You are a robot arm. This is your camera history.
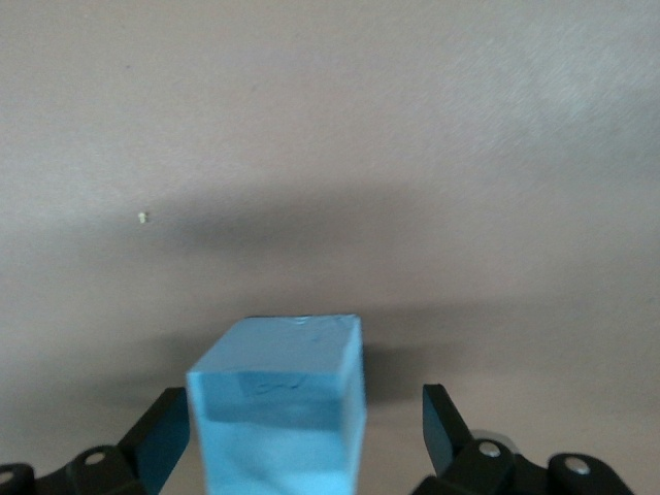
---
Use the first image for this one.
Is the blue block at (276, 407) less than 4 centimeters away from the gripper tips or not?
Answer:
yes
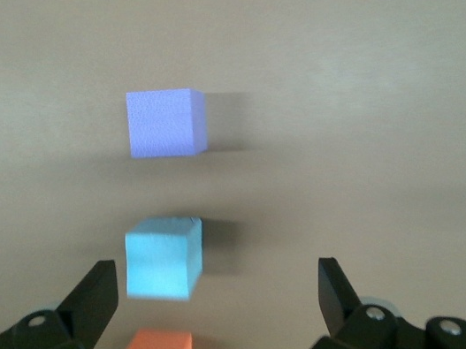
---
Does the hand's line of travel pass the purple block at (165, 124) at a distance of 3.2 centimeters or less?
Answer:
no
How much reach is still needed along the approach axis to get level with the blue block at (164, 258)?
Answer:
The along-axis distance from the fingertips to the blue block at (164, 258) works out to 12.4 centimeters.
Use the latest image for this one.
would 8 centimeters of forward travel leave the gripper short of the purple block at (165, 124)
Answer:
yes
